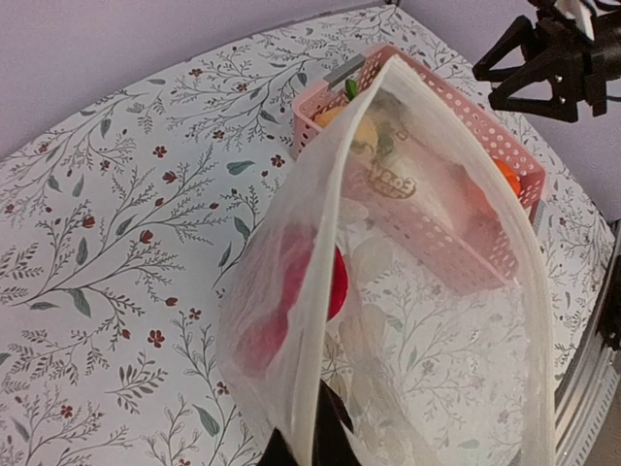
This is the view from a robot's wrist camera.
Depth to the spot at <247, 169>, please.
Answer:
14.6 in
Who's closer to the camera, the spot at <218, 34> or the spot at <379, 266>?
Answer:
the spot at <379, 266>
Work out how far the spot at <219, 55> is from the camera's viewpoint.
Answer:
17.3 in
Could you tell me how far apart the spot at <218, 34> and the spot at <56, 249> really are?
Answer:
15.4 in
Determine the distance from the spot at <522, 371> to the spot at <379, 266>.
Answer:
9.3 in
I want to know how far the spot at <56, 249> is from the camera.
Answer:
11.4 in
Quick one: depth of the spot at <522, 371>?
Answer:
12.9 in
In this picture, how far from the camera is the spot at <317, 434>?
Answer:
2.6 in
